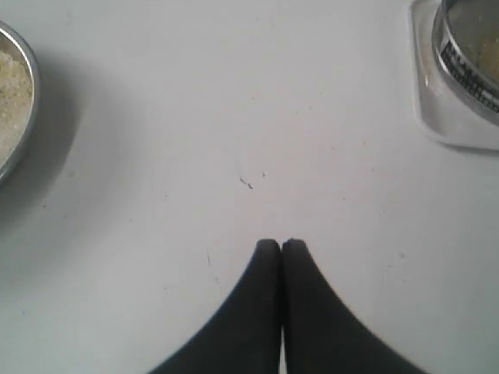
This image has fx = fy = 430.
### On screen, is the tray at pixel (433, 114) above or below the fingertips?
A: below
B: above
B: above

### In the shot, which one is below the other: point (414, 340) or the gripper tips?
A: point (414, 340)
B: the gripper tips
A: point (414, 340)

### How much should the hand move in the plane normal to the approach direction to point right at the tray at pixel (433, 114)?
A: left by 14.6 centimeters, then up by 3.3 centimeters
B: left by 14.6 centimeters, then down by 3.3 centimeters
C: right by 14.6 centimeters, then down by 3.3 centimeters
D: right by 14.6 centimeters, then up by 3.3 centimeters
C: right by 14.6 centimeters, then down by 3.3 centimeters

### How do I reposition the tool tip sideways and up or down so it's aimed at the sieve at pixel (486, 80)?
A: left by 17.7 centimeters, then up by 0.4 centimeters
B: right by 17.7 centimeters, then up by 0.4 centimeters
B: right by 17.7 centimeters, then up by 0.4 centimeters

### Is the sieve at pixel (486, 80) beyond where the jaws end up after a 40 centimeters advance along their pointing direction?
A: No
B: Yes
A: No

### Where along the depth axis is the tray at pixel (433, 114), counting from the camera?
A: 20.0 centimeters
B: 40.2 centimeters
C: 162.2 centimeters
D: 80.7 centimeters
B: 40.2 centimeters

